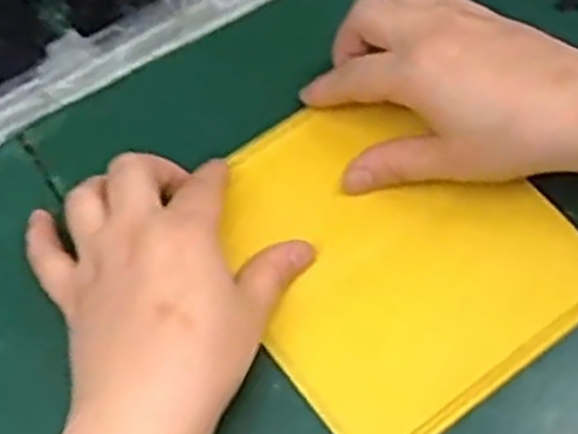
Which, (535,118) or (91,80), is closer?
(535,118)

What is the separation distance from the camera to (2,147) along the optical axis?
0.480 meters

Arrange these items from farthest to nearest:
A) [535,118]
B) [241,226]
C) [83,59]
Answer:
[83,59], [241,226], [535,118]

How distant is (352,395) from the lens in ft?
1.336

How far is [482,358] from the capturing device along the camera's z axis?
0.410 meters

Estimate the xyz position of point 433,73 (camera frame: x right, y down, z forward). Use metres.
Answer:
(0.064, -0.064, 0.401)

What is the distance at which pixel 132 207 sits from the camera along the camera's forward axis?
0.397 metres

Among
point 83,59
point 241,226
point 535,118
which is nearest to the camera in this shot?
point 535,118

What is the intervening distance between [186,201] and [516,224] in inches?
6.22

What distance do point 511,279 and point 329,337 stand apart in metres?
0.091

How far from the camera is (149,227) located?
15.18 inches

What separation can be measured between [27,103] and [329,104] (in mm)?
161

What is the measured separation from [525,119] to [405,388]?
13.1 cm

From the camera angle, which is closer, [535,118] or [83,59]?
[535,118]

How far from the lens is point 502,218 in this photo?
0.437m

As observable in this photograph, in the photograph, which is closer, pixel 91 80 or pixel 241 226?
pixel 241 226

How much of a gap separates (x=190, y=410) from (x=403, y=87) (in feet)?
0.564

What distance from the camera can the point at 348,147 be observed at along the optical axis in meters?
0.463

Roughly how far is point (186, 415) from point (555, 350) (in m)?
0.171

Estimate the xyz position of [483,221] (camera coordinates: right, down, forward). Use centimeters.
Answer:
(9.4, 0.2, 43.7)

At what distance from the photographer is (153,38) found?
19.54 inches

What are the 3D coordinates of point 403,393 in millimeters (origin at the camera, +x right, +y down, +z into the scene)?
(51, 80, 407)

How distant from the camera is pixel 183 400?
0.351 metres
